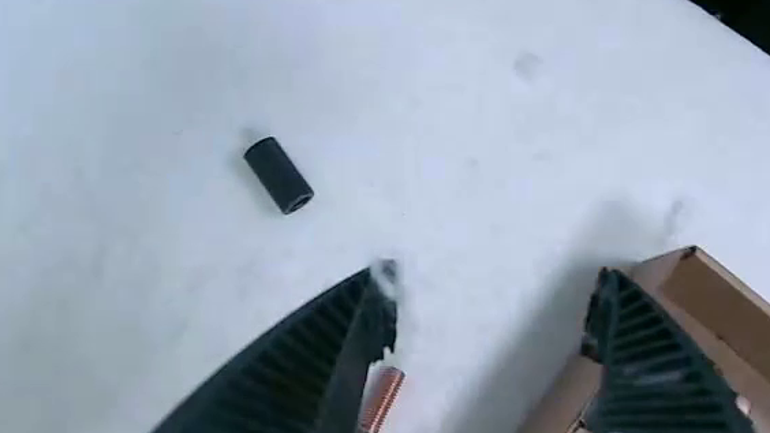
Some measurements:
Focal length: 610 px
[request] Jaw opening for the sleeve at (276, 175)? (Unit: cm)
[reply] 1.6
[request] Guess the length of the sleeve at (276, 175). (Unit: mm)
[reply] 35
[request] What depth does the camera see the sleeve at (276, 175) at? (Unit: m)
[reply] 0.271
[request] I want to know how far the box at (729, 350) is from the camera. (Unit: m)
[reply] 0.281
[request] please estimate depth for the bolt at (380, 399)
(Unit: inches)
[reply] 10.2
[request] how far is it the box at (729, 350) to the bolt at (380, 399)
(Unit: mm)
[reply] 159
